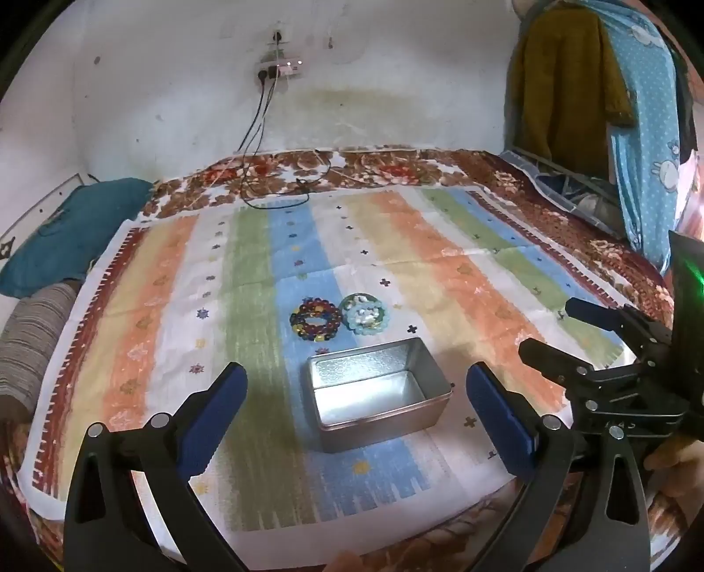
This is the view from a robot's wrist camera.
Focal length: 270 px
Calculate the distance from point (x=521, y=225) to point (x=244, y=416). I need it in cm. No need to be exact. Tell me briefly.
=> Going straight from point (x=521, y=225) to point (x=244, y=416) covers 94 cm.
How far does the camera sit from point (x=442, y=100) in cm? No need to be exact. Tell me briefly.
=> The camera sees point (x=442, y=100) at a depth of 98 cm.
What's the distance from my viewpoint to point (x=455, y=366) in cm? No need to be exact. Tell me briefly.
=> Seen from the camera, point (x=455, y=366) lies at a depth of 36 cm.
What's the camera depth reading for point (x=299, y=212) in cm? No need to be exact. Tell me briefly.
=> Relative to the camera, point (x=299, y=212) sits at a depth of 72 cm.
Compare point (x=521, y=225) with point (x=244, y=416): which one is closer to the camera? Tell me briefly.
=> Between point (x=521, y=225) and point (x=244, y=416), the one more in the foreground is point (x=244, y=416).
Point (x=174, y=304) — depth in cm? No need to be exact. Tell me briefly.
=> Seen from the camera, point (x=174, y=304) lies at a depth of 43 cm.
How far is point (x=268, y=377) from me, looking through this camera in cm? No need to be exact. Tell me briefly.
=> The distance between the lens and point (x=268, y=377) is 34 cm.
